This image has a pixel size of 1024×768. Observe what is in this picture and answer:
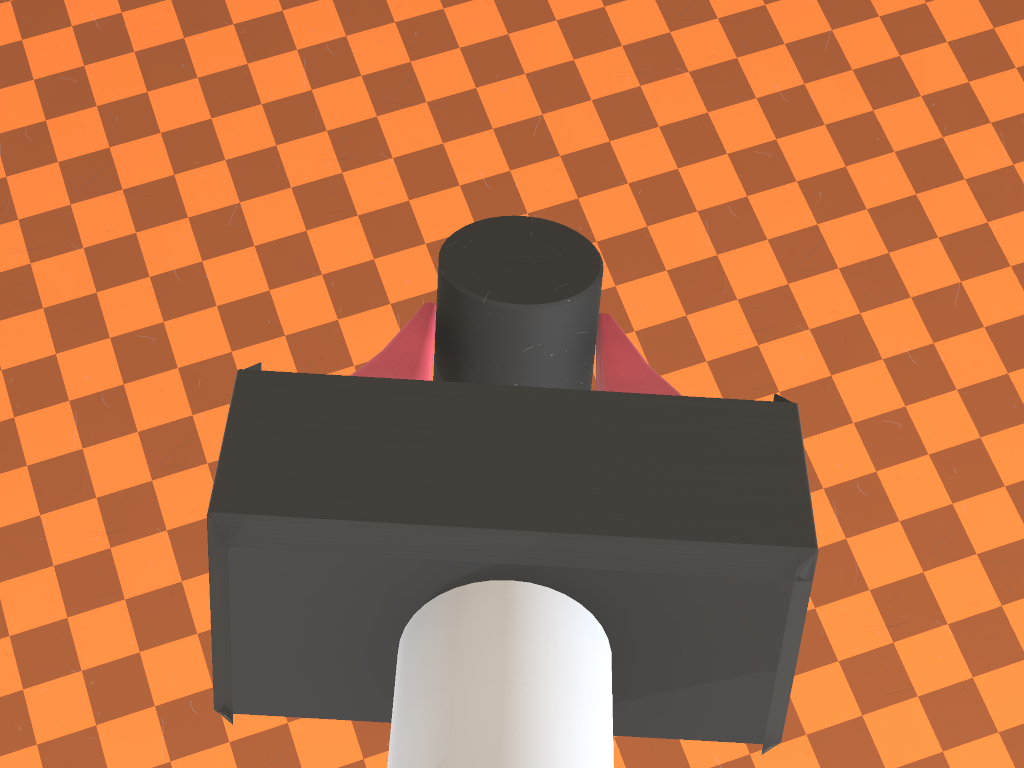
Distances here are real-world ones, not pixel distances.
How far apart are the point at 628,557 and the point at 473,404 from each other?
56 millimetres

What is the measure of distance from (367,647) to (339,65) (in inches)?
52.89

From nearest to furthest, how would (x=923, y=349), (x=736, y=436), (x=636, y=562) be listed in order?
1. (x=636, y=562)
2. (x=736, y=436)
3. (x=923, y=349)

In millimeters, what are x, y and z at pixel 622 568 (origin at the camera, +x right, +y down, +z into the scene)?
(23, 38, 435)

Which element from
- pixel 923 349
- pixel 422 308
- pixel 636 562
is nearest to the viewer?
pixel 636 562

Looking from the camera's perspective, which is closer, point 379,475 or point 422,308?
point 379,475

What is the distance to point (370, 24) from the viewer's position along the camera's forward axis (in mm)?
1769

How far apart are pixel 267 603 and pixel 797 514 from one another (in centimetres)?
11.3

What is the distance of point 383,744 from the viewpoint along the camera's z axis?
4.868 feet

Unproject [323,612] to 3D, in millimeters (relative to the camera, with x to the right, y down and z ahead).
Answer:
(-40, 48, 444)

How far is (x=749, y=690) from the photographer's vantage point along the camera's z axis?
17.91 inches

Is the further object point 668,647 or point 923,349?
point 923,349

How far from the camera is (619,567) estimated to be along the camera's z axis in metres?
0.435

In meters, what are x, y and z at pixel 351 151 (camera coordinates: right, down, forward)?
(-0.130, -0.188, 1.711)

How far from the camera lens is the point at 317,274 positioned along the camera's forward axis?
1658 mm

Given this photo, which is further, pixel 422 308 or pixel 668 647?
pixel 422 308

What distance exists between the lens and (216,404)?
1.606 meters

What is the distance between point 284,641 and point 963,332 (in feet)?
4.107

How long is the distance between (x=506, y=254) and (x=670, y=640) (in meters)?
0.128

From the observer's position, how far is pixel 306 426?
0.458 metres

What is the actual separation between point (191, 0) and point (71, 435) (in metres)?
0.412

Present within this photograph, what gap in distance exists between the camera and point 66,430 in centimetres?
159.7

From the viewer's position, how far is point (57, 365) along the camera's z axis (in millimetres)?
1622
